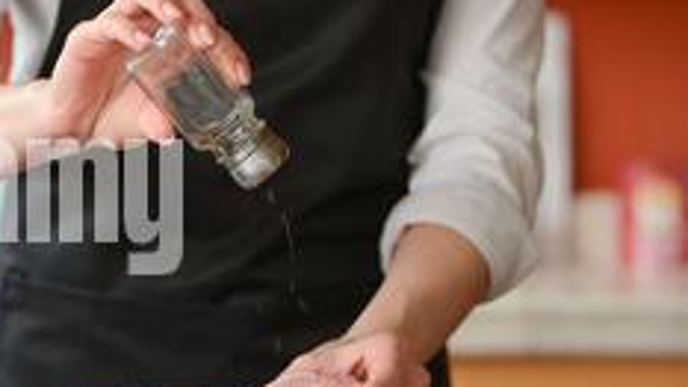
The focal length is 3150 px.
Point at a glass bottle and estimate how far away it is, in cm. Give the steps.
Position in the image: (208, 107)
Endpoints: (149, 45), (273, 172)
Span in the image = √((273 - 149)² + (172 - 45)²) = 177 px
Real span ≈ 9.6 cm
Distance = focal length × real span / span in the image = 3150 × 9.6 / 177 = 170.8 cm
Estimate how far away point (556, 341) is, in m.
2.91
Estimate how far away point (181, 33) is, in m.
1.71
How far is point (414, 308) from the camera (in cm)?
196.5
